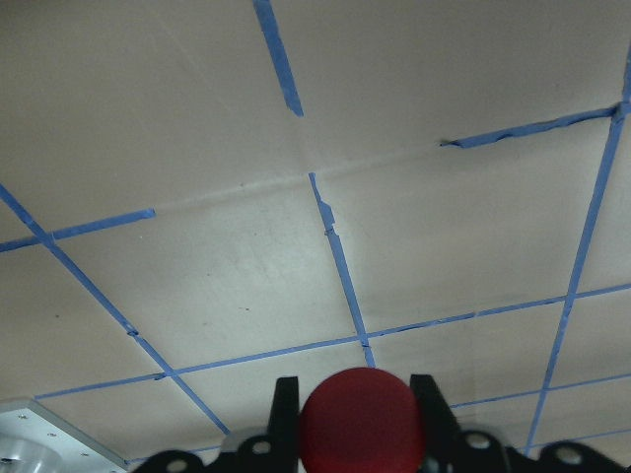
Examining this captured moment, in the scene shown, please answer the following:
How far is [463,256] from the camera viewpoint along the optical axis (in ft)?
1.456

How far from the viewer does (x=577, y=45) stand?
0.990 ft

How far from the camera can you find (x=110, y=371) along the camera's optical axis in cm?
55.2

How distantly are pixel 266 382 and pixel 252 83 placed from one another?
41.2cm

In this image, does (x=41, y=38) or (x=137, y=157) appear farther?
(x=137, y=157)

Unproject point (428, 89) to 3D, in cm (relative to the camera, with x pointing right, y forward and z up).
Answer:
(7.5, 31.7, 10.2)

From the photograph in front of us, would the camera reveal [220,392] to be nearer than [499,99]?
No

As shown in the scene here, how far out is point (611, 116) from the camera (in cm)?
34.2

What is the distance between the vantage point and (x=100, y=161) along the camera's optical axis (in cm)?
34.1

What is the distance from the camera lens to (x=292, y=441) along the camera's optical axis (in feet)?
0.390

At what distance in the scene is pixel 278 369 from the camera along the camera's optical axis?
57.1 centimetres

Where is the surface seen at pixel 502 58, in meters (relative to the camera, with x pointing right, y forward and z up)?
(0.122, 0.305, 0.119)

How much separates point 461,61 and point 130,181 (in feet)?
0.850

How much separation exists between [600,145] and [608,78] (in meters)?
0.059

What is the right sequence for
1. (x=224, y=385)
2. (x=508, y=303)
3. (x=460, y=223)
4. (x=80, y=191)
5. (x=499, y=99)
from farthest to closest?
(x=224, y=385)
(x=508, y=303)
(x=460, y=223)
(x=80, y=191)
(x=499, y=99)

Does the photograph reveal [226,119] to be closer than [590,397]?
Yes

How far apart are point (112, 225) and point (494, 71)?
1.052 ft

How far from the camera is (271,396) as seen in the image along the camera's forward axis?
62.1 centimetres

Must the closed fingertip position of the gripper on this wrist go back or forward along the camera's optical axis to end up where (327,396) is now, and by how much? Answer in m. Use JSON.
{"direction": "back", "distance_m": 0.025}

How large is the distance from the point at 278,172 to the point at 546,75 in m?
0.204

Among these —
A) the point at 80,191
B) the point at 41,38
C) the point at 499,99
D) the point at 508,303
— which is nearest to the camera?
the point at 41,38

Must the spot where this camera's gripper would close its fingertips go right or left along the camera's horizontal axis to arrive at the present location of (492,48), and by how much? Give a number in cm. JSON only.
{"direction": "right", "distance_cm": 10.2}

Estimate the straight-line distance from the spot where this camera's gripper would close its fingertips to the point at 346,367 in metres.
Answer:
0.431

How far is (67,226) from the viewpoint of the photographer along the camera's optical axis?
385 mm

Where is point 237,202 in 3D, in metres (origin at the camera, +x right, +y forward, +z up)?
(-0.069, 0.378, 0.028)

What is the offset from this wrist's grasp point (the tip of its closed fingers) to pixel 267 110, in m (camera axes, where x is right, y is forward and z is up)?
(-0.049, 0.161, 0.146)

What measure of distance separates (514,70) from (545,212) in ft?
0.494
